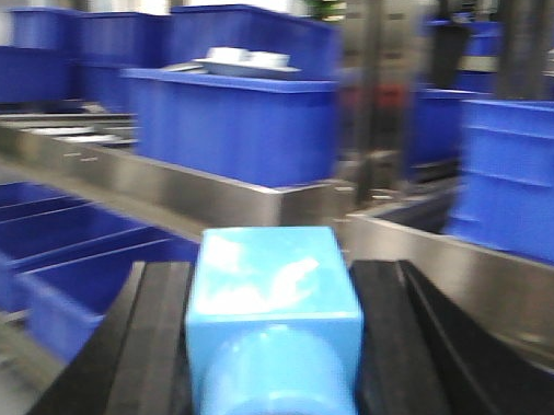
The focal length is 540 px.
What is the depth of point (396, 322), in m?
0.100
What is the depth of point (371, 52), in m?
0.732
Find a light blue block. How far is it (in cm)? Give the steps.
Location: (272, 298)
Edges: (185, 330), (362, 330)
Span in the image = 362 - 185 = 177 px
Actual span ≈ 3.1 cm
Depth = focal length * actual span / span in the image = 540 * 3.1 / 177 = 9.5 cm
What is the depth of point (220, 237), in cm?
12.1
